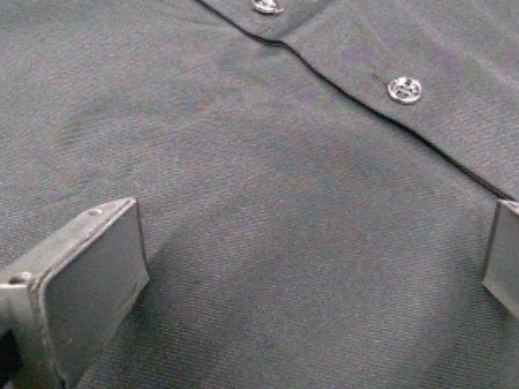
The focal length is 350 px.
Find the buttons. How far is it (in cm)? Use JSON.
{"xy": [406, 89], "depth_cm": 12.0}
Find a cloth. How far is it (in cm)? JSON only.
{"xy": [265, 180], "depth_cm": 10.6}
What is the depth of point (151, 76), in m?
0.124
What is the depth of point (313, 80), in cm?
12.3
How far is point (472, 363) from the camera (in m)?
0.085
